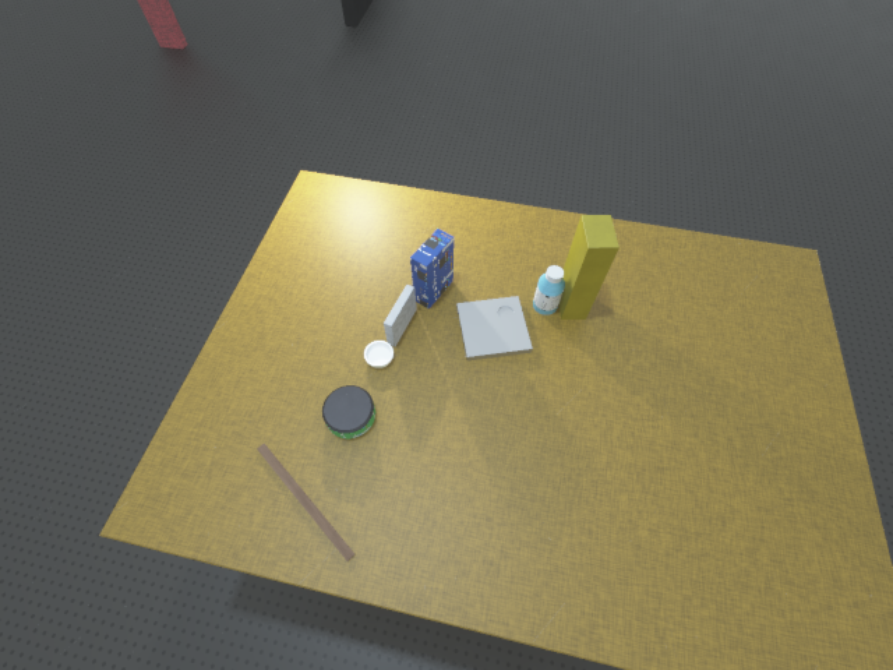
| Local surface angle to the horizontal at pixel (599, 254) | 88° |
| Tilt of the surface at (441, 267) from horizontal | 90° |
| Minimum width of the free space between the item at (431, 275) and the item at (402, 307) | 1.4 centimetres |
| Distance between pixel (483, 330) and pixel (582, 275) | 20.2 centimetres |
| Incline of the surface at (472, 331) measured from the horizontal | 0° |
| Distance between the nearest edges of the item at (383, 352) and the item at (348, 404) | 5.1 centimetres |
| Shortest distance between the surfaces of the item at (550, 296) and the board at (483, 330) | 2.7 centimetres |
